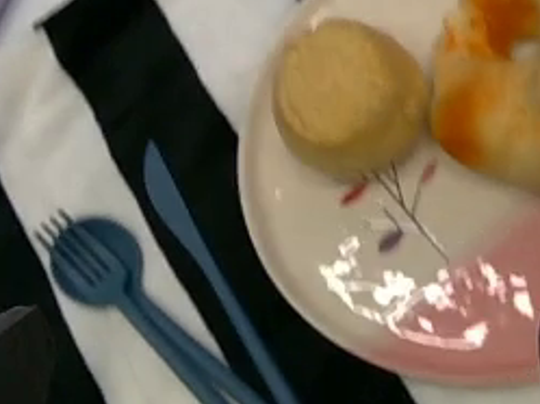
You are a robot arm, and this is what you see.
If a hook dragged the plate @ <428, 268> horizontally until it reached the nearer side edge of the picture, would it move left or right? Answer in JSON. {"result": "right"}
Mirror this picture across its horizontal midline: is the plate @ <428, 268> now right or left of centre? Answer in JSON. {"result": "right"}
